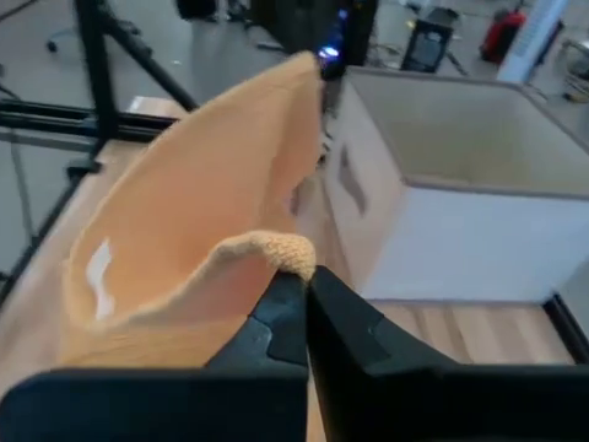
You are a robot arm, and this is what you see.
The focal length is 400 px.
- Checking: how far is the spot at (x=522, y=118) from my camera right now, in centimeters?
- 66.0 cm.
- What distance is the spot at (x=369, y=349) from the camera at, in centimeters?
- 6.5 cm.
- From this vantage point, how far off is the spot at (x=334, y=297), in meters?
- 0.087 m.
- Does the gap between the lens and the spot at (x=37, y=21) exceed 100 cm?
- Yes.
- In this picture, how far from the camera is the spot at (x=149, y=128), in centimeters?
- 78.9 cm.
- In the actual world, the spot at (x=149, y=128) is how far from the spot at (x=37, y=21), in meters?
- 3.144 m.
